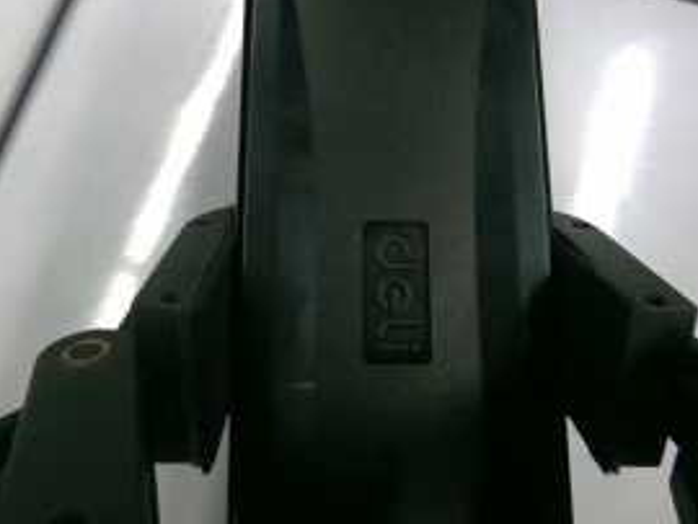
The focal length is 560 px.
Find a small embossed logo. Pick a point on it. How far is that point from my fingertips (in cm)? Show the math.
Where the fingertips would meet: at (384, 251), depth ≈ 11.4 cm
Small embossed logo: at (394, 241), depth ≈ 7.8 cm
Ahead = object depth − fingertip depth = 7.8 − 11.4 = -3.6 cm
Right of the fingertips ≈ -0.2 cm
Down from the fingertips ≈ -0.4 cm
Distance = √(ahead² + right² + down²) = √((-3.6)² + (-0.2)² + (-0.4)²) = 3.6 cm
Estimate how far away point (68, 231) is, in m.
0.119
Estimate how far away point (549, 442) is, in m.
0.074
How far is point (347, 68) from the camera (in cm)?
8.3
